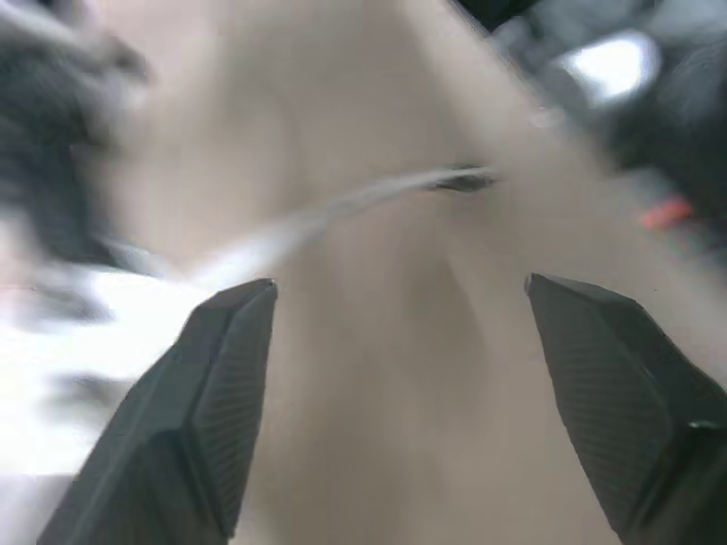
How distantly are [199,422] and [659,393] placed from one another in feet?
0.202

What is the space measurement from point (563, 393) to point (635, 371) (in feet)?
0.082

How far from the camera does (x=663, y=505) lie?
6.0cm

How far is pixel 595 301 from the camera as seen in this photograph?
7.7 centimetres

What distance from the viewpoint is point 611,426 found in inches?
2.71

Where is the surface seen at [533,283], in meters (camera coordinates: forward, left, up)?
(0.104, -0.038, -0.004)

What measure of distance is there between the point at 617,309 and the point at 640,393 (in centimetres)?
1.6

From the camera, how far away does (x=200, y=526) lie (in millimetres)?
63

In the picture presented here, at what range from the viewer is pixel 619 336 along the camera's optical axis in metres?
0.068

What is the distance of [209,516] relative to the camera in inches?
2.55

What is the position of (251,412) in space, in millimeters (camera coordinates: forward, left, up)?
(79, 21, -26)

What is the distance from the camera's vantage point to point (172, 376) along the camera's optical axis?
6.3 cm

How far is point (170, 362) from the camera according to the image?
0.066 m

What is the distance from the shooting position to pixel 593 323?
7.4 cm

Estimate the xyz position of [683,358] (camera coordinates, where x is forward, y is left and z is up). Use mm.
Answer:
(65, -46, -14)
